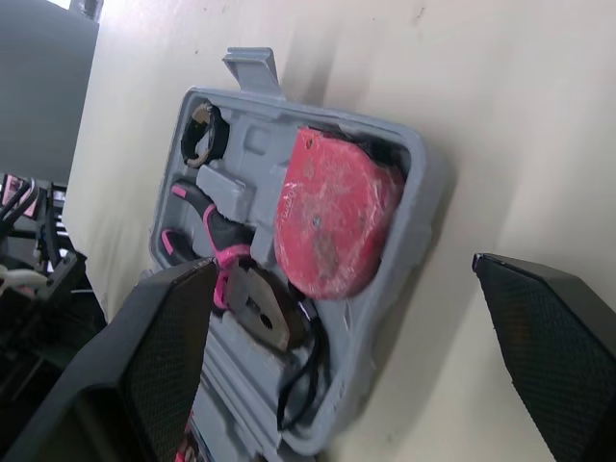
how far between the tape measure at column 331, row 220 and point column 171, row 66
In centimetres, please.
29.1 centimetres.
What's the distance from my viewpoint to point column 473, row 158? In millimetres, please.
113 millimetres.
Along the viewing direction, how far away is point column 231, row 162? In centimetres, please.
21.8 centimetres.
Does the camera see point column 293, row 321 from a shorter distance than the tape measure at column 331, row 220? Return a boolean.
False
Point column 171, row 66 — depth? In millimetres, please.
342 millimetres.
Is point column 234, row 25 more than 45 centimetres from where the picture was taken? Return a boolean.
False
